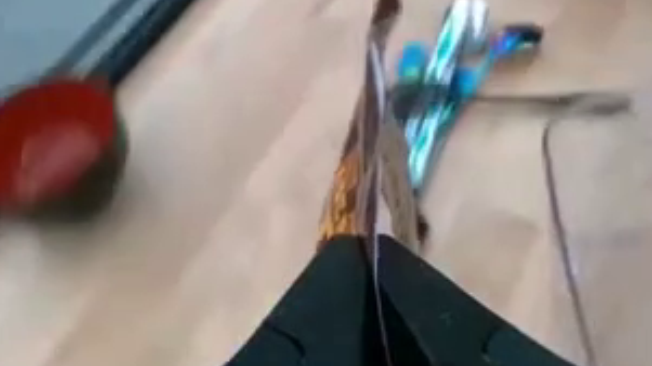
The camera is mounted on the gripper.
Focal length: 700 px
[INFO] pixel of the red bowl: (x=40, y=150)
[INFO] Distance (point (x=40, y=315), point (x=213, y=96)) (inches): 8.0
